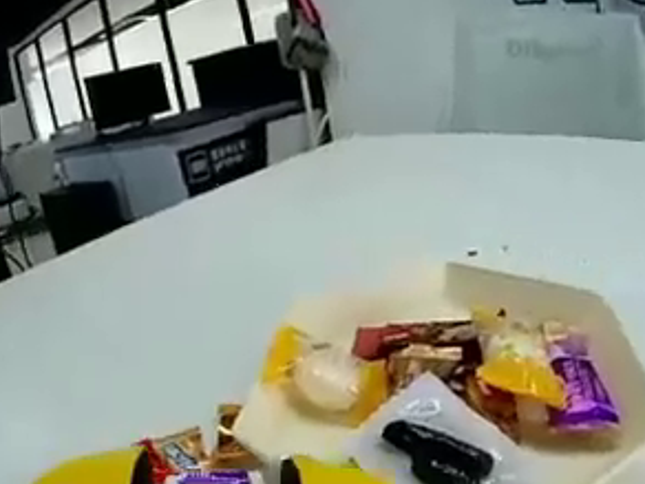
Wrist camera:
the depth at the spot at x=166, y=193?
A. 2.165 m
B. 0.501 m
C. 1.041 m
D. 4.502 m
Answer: A
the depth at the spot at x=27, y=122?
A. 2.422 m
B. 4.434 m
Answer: B
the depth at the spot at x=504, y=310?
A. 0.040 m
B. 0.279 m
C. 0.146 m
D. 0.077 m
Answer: B
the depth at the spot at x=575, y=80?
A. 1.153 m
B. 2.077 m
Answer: B
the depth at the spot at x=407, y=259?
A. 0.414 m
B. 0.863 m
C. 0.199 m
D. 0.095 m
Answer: A
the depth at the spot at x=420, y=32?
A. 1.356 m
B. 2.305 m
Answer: B
